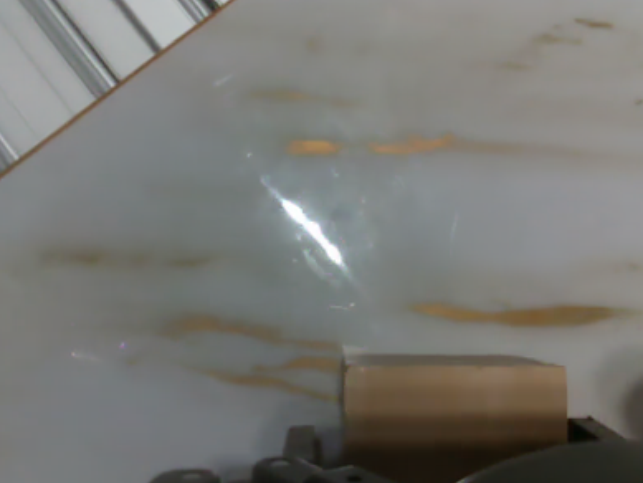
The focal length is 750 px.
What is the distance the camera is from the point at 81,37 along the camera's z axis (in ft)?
0.89

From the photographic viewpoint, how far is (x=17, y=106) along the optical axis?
269mm

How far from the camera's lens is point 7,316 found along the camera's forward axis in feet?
0.85

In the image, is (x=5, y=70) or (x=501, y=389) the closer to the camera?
(x=501, y=389)

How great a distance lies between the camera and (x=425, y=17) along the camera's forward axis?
0.27 meters

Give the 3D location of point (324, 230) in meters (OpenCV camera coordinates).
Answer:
(0.001, -0.004, 0.260)

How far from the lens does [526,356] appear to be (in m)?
0.26

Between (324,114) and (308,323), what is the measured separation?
0.241 feet

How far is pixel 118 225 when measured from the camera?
261 mm

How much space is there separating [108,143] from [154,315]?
6.3 centimetres

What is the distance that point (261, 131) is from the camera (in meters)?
0.27

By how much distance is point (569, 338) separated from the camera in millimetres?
255

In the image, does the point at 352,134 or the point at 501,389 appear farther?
the point at 352,134

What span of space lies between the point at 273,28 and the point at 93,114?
0.07 metres

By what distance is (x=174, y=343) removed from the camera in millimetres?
256

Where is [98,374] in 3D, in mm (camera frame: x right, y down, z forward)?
(-77, 46, 255)

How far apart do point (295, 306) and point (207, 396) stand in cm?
4.3

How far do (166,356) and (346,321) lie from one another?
6.3 centimetres

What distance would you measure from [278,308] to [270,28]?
0.326 feet

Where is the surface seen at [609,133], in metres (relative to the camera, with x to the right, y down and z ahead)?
(0.100, -0.037, 0.263)
